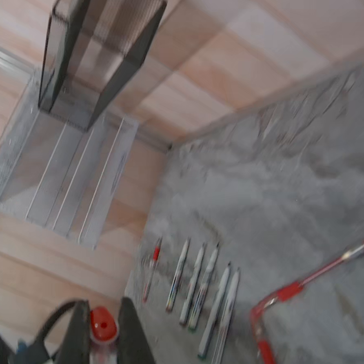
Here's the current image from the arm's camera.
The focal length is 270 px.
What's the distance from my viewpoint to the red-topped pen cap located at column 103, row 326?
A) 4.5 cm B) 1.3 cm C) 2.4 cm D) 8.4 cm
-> D
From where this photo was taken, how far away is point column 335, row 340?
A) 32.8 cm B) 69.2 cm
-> A
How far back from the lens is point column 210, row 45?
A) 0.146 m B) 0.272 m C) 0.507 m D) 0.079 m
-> C
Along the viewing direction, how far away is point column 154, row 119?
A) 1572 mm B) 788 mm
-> B
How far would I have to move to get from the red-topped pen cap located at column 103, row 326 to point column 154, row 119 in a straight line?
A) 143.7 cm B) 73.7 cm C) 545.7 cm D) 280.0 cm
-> B
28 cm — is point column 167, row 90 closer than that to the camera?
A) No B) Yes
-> A
